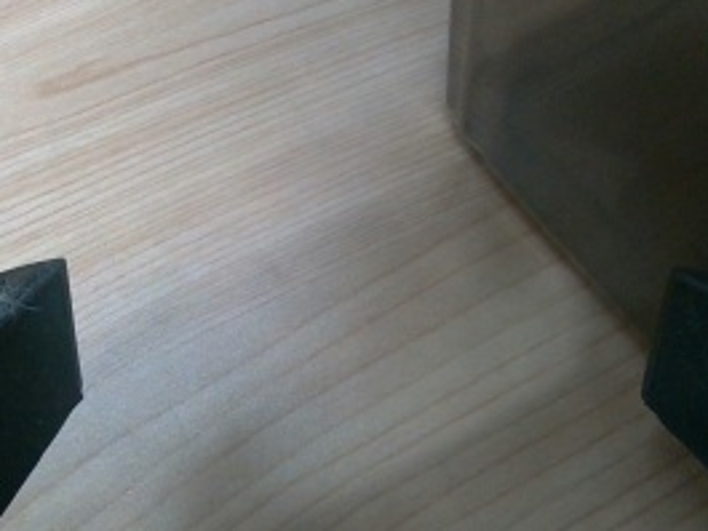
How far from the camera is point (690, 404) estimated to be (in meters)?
0.08

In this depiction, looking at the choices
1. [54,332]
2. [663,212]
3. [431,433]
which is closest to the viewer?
[54,332]

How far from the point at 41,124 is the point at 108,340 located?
72 mm

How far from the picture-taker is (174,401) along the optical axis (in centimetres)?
12.7

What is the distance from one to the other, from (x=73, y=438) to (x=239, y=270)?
5.3 centimetres

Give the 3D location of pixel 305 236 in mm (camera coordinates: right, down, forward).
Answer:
(-12, -7, 144)

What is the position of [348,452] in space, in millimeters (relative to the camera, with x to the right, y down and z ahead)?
(-1, 39, 122)

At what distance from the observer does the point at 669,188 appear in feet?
0.31

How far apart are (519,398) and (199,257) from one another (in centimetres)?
8.1

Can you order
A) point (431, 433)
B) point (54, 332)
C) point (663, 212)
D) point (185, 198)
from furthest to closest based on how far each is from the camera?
point (185, 198)
point (431, 433)
point (663, 212)
point (54, 332)

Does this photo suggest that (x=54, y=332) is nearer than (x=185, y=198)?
Yes

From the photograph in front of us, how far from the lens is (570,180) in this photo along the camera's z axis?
0.413ft

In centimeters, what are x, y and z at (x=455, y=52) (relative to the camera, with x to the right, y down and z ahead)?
(2.4, -5.1, 14.2)

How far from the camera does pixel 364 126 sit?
0.16m

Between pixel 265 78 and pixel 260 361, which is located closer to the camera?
pixel 260 361

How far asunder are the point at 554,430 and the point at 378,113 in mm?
91

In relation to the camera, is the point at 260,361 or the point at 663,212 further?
the point at 260,361

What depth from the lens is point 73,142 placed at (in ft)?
0.51

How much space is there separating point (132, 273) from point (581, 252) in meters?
0.11

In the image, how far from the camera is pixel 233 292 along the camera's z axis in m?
0.14

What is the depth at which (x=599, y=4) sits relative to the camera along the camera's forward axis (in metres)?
0.09

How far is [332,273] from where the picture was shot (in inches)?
5.49

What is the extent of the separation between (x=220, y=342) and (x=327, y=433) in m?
0.03
